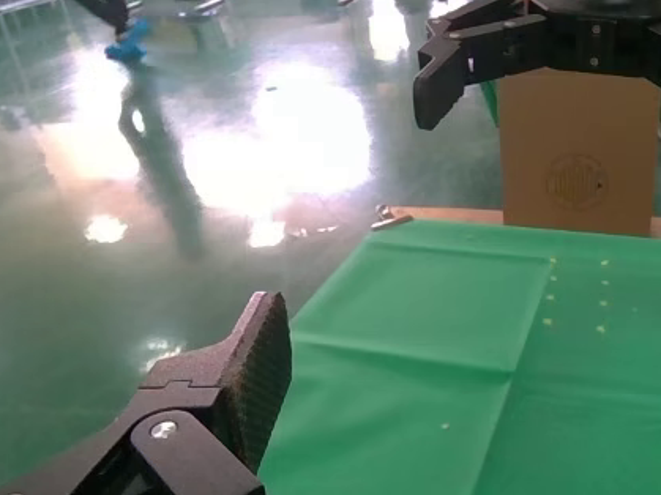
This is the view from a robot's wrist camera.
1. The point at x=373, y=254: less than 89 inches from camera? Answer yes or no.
yes
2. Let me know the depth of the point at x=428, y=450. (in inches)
Maybe 27.8 inches.
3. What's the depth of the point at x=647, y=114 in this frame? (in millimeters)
Around 1497 millimeters.
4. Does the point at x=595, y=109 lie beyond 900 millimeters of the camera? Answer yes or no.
yes
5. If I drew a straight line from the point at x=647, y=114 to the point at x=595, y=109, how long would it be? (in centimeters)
My estimate is 12.1 centimeters.
